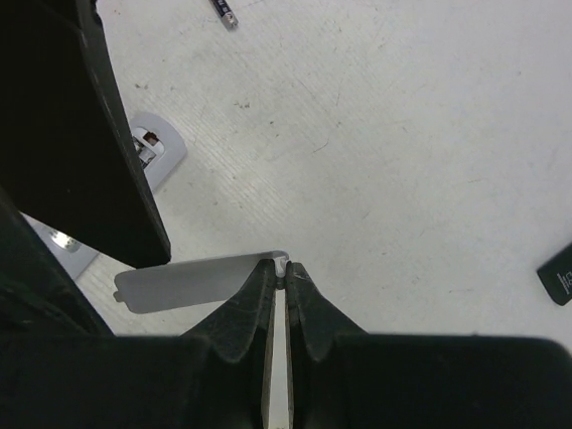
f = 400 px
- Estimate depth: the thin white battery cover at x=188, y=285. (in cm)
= 15.1
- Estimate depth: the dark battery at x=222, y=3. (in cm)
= 31.1
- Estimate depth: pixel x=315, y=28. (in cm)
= 33.4
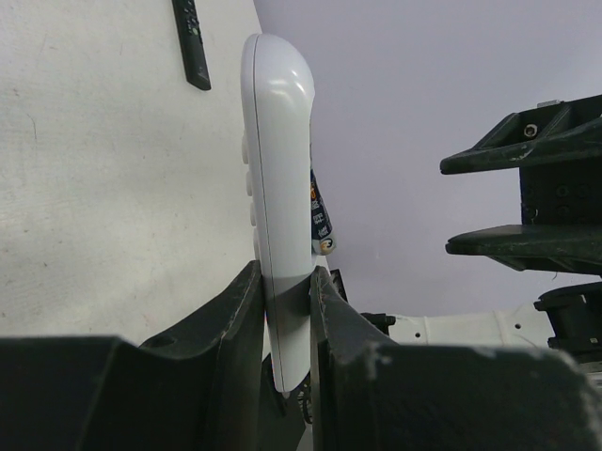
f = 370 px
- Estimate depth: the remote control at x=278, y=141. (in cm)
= 9.9
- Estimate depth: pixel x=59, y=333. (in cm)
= 24.3
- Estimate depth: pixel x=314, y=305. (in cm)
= 9.7
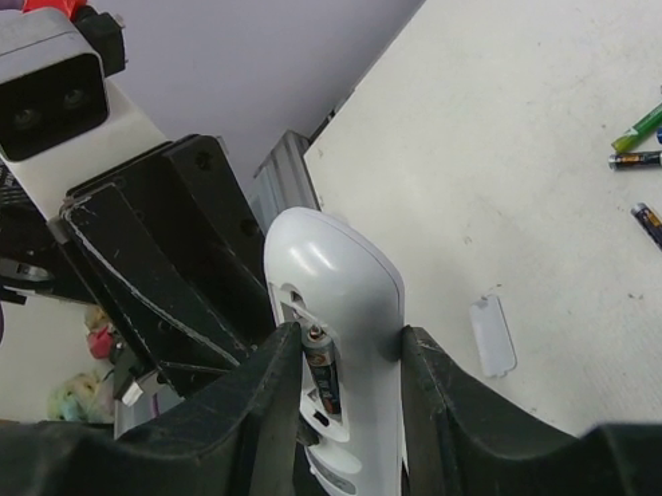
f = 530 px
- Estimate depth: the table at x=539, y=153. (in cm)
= 39.8
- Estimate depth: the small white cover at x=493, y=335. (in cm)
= 38.0
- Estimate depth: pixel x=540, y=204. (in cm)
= 38.3
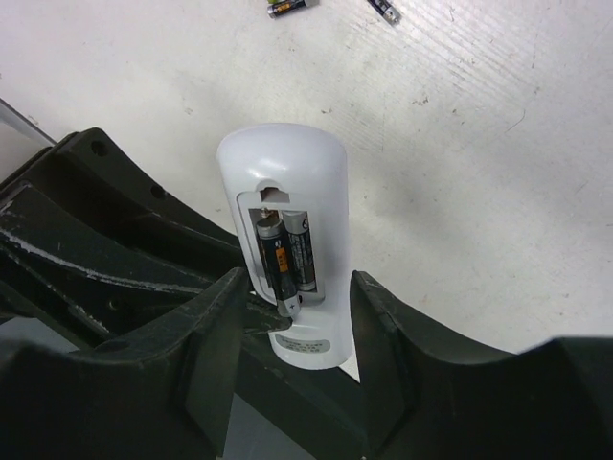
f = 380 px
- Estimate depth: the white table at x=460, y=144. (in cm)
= 29.8
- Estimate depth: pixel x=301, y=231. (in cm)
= 13.5
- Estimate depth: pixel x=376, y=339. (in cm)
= 9.5
